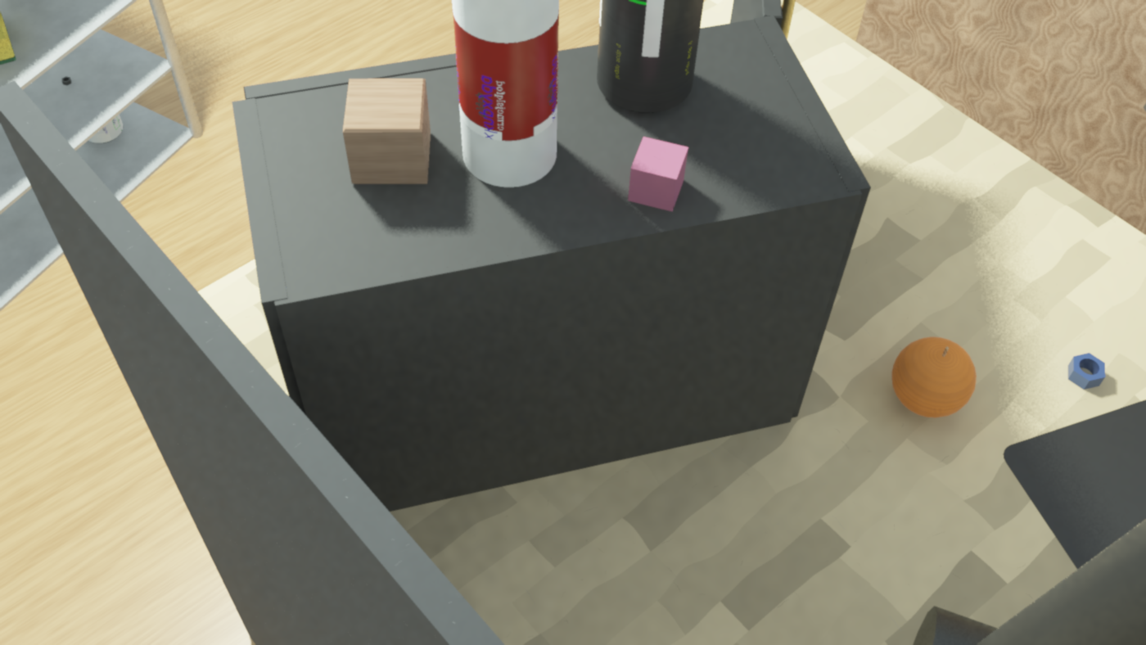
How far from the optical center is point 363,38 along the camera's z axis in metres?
2.217

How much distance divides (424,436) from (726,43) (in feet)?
1.139

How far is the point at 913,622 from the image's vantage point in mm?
872

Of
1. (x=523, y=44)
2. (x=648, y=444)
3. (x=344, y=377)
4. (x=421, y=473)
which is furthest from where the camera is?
(x=648, y=444)

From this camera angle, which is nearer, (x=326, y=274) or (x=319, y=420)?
(x=326, y=274)

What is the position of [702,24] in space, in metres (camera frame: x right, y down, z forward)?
(0.137, -0.315, 1.270)

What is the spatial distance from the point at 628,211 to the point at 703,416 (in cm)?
24.0

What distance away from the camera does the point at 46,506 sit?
162.7cm

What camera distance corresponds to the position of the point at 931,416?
3.139ft

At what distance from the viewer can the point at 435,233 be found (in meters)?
0.730

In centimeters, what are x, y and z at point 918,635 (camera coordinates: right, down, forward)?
(20.6, 18.6, 71.7)

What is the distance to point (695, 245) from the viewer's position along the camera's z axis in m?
0.755

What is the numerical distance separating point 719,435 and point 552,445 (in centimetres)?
14.3

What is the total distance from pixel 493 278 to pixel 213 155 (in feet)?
4.717

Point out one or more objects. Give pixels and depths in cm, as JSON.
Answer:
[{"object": "block", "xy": [657, 173], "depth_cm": 72.5}]

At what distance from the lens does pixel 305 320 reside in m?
0.712

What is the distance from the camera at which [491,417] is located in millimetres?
850

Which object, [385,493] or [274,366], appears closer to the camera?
[385,493]
